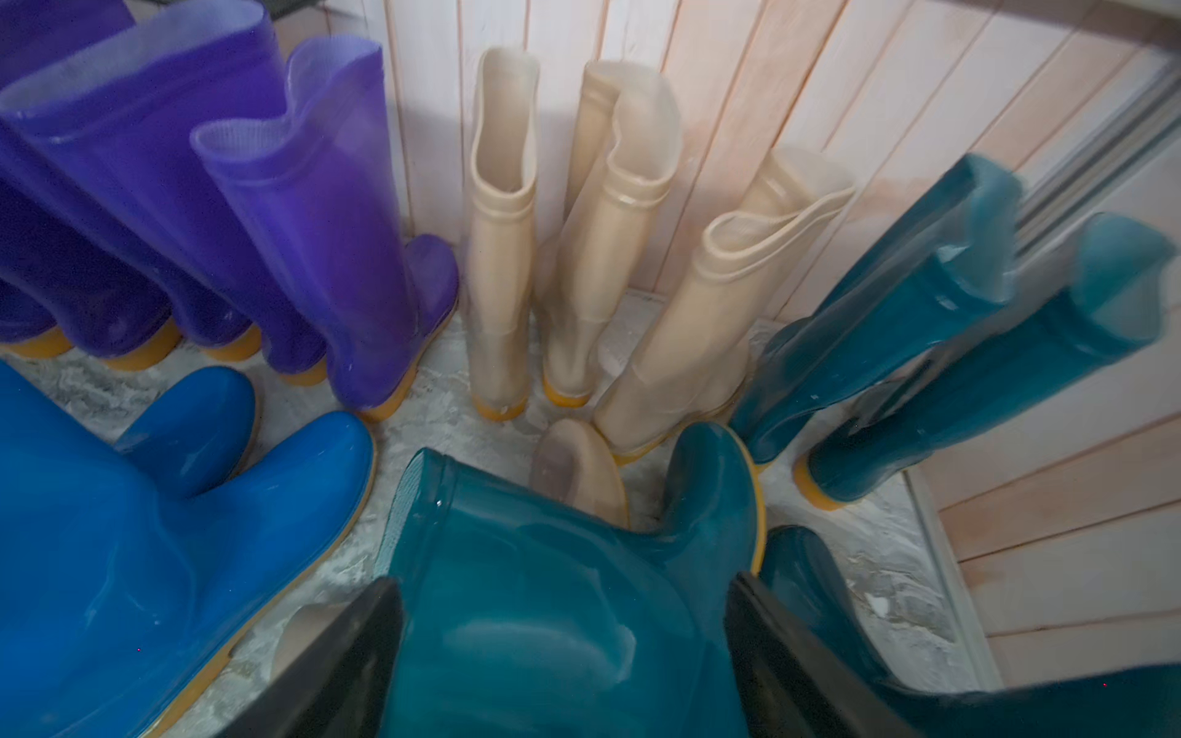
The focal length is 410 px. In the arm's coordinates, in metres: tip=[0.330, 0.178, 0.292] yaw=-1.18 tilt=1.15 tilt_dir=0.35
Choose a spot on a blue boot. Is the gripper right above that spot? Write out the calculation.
Blue boot: at (929, 280)
Spot straight below the gripper: (537, 669)
Offset right in the picture ≈ 0.205 m
Offset up in the picture ≈ 0.161 m
Picture right, in the arm's axes = (cos(yaw), sin(yaw)) = (cos(-1.18), sin(-1.18)) = (0.381, -0.925)
Picture up, in the arm's axes = (-sin(yaw), cos(yaw)) = (0.925, 0.381)
Move = offset right × picture right + offset up × picture up = 0.205 × (0.381, -0.925) + 0.161 × (0.925, 0.381) = (0.227, -0.128) m
New position = tip + move = (0.330, 0.178) + (0.227, -0.128) = (0.557, 0.050) m
Length of the move = √(0.227² + (-0.128)²) = 0.261 m
Lined up (within 0.02 m)? 0.261 ≥ 0.02, so no
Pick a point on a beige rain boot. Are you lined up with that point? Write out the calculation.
Beige rain boot: at (678, 382)
Spot straight below the gripper: (537, 669)
Offset right in the picture ≈ 0.098 m
Offset up in the picture ≈ 0.169 m
Picture right, in the arm's axes = (cos(yaw), sin(yaw)) = (cos(-1.18), sin(-1.18)) = (0.381, -0.925)
Picture up, in the arm's axes = (-sin(yaw), cos(yaw)) = (0.925, 0.381)
Move = offset right × picture right + offset up × picture up = 0.098 × (0.381, -0.925) + 0.169 × (0.925, 0.381) = (0.194, -0.026) m
New position = tip + move = (0.330, 0.178) + (0.194, -0.026) = (0.524, 0.152) m
Length of the move = √(0.194² + (-0.026)²) = 0.196 m
Lined up (within 0.02 m)? 0.196 ≥ 0.02, so no
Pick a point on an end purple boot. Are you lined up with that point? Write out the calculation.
End purple boot: at (301, 170)
Spot straight below the gripper: (537, 669)
Offset right in the picture ≈ -0.142 m
Offset up in the picture ≈ 0.189 m
Picture right, in the arm's axes = (cos(yaw), sin(yaw)) = (cos(-1.18), sin(-1.18)) = (0.381, -0.925)
Picture up, in the arm's axes = (-sin(yaw), cos(yaw)) = (0.925, 0.381)
Move = offset right × picture right + offset up × picture up = -0.142 × (0.381, -0.925) + 0.189 × (0.925, 0.381) = (0.121, 0.203) m
New position = tip + move = (0.330, 0.178) + (0.121, 0.203) = (0.451, 0.381) m
Length of the move = √(0.121² + 0.203²) = 0.236 m
Lined up (within 0.02 m)? 0.236 ≥ 0.02, so no
